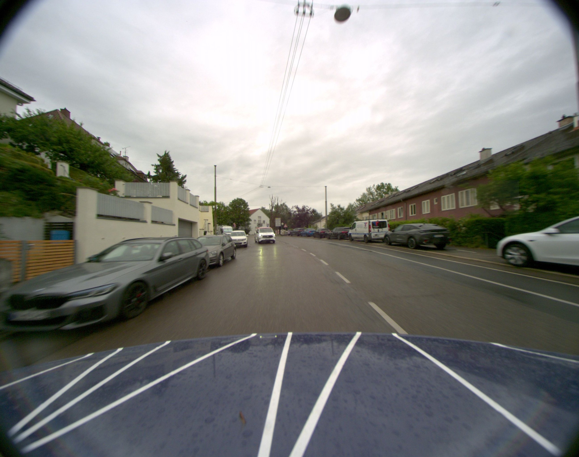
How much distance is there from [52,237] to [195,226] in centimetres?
1059

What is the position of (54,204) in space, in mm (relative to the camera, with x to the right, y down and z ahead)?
(-8260, -913, 7116)

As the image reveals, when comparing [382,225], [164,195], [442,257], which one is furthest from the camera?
[382,225]

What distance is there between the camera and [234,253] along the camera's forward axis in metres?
11.7

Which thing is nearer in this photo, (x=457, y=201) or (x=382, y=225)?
(x=382, y=225)

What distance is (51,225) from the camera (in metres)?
6.89

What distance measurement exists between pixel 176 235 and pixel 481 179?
2343cm

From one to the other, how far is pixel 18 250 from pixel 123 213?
3.52 metres

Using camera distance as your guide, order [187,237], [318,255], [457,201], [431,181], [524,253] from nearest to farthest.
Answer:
[524,253]
[318,255]
[187,237]
[457,201]
[431,181]

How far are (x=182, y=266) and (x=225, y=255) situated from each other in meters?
4.31

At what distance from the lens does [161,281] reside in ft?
15.4

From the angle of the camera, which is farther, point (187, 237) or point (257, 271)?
point (187, 237)

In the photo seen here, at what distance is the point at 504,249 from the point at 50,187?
1616 cm

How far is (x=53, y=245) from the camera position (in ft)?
21.8

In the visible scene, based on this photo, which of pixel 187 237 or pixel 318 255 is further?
pixel 187 237

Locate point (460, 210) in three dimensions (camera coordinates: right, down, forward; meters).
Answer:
(15.45, -1.86, 18.51)

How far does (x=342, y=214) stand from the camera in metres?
32.4

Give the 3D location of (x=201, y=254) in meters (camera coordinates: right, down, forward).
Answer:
(-3.08, 0.81, 7.04)

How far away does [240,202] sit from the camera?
68935 mm

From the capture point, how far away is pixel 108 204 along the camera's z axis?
7.90 meters

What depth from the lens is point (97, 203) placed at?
7.43 m

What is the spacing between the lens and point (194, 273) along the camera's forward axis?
6321mm

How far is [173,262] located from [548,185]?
1385 cm
